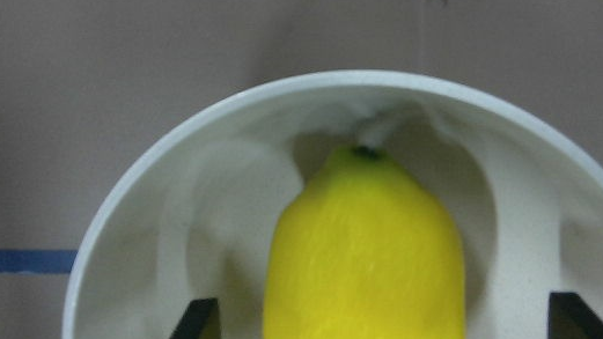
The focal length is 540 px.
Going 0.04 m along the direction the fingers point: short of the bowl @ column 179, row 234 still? no
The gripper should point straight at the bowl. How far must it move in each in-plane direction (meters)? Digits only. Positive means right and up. (-0.066, 0.015)
